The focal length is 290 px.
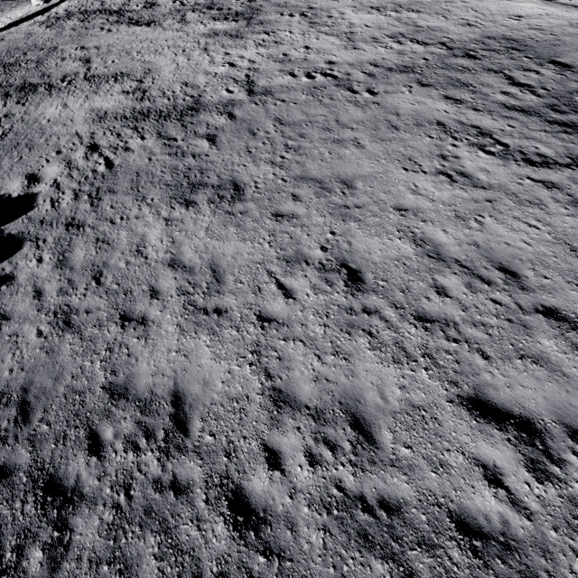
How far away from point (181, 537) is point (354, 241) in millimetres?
8218

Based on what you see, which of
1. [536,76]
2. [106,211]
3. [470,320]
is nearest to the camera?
[470,320]

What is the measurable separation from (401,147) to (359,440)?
10717 millimetres

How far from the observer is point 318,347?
723cm

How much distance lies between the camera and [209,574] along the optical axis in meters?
5.03

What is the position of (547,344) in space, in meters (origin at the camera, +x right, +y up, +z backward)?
(5.89, -1.26, -6.58)

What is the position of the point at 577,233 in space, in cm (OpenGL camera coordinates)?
(821, 158, -823)

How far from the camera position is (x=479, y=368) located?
6.46 metres

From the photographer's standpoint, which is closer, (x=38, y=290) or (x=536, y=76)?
(x=38, y=290)

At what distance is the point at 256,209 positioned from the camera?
34.4ft

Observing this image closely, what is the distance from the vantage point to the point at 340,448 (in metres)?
5.92

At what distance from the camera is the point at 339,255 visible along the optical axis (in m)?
8.84

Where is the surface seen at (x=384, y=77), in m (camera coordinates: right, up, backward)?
(4.91, 10.91, -14.89)

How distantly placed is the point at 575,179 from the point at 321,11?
22765 millimetres

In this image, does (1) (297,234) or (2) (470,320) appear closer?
(2) (470,320)

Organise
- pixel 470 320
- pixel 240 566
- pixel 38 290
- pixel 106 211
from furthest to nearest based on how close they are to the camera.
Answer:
pixel 106 211 > pixel 38 290 > pixel 470 320 > pixel 240 566

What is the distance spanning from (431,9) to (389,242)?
69.9 feet

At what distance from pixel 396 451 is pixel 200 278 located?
22.5ft

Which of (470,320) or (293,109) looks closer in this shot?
(470,320)

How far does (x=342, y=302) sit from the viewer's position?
25.8 feet

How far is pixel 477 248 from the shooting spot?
835 cm

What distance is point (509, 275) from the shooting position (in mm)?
7715

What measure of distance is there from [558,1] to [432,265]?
74.7 ft
